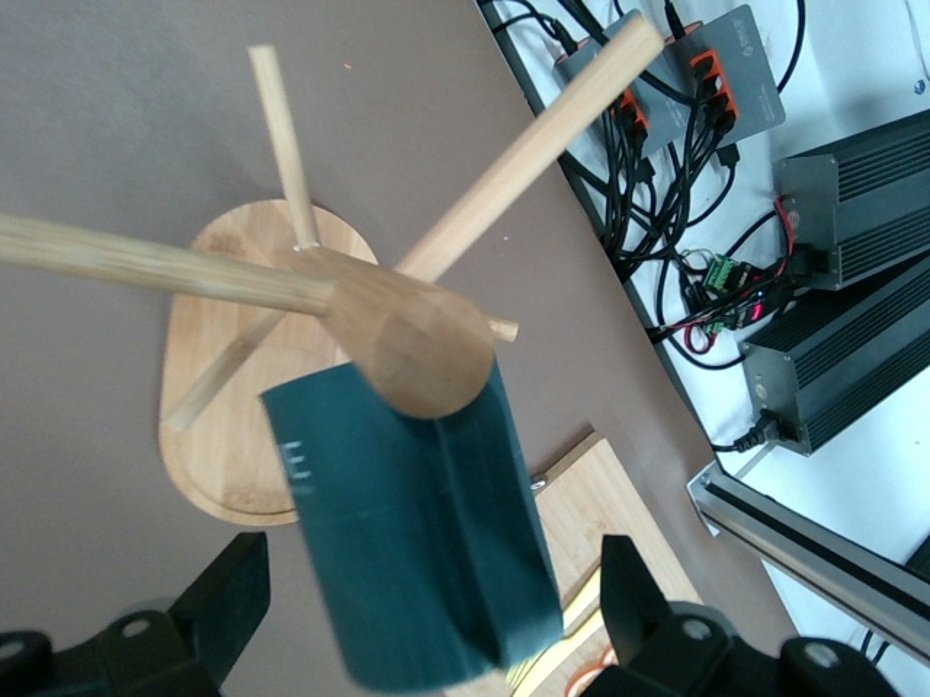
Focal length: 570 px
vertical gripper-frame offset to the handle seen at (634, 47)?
up: 13.1 centimetres
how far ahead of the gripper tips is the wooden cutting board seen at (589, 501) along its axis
31.4 centimetres
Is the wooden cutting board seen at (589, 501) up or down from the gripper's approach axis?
down
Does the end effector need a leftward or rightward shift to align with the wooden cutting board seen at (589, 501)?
right
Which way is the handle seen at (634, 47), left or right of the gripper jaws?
right
